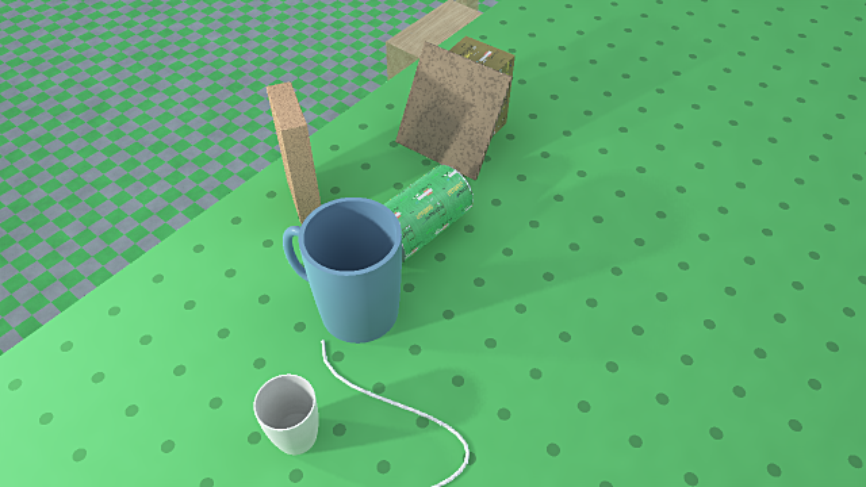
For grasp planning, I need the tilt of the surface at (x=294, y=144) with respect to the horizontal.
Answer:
90 deg
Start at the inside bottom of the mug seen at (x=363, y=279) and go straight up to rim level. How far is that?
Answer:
12.6 cm
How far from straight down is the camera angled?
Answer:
39 deg
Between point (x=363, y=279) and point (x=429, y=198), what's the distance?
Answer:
17.5 cm
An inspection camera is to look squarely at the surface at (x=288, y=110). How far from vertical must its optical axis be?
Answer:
0 deg
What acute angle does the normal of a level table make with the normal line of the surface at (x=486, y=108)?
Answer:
60 deg
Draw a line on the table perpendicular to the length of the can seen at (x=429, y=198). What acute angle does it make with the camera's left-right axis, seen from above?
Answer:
43 deg
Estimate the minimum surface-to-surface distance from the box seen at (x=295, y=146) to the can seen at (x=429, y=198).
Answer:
6.6 cm
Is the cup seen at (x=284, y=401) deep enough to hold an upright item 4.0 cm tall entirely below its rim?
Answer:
yes
